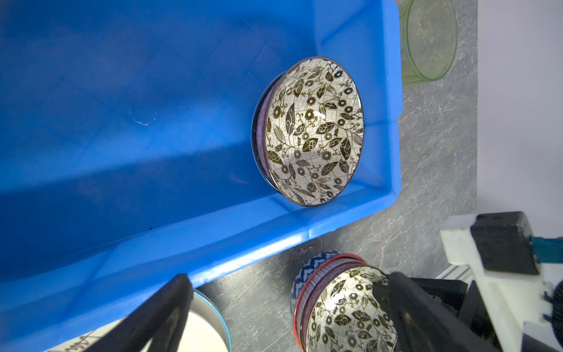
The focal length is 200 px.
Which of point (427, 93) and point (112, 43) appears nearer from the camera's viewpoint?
point (112, 43)

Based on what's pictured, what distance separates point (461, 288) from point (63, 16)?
1.310ft

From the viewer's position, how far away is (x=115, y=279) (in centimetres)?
12.9

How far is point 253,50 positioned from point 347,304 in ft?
0.992

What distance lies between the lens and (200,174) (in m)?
0.207

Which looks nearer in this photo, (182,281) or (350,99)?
(182,281)

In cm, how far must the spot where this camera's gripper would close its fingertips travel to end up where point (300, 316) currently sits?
15.0

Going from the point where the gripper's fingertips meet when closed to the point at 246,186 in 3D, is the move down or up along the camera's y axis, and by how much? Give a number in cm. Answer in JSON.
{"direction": "up", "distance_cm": 3.7}

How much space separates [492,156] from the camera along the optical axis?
41.8 centimetres

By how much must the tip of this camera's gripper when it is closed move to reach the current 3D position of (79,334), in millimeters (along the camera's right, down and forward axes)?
(-108, 29, 11)

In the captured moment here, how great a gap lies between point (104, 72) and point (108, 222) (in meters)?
0.123

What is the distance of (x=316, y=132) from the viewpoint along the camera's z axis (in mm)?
224

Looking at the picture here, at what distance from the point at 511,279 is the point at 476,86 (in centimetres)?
43.5

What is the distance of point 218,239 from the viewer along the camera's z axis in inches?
6.25

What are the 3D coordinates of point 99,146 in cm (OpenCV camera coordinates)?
(-16.1, -2.1, 17.2)

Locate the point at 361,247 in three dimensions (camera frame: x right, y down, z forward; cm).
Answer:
(12.4, 11.3, 32.0)

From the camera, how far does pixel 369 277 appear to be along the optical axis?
235mm

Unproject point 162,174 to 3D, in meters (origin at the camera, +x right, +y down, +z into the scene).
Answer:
(-0.120, 0.001, 0.192)

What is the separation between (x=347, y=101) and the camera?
19.6 centimetres

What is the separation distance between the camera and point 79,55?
160 mm

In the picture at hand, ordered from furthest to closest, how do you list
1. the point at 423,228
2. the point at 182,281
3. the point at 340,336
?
the point at 423,228, the point at 340,336, the point at 182,281

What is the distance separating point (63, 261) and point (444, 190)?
556 millimetres

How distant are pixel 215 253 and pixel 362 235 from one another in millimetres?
252

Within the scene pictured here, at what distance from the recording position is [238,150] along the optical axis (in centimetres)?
22.0

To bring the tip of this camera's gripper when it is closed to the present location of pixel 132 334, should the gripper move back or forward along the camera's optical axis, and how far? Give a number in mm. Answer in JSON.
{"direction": "back", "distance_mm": 32}

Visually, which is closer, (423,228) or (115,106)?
(115,106)

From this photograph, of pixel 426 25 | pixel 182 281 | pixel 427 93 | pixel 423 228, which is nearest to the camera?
pixel 182 281
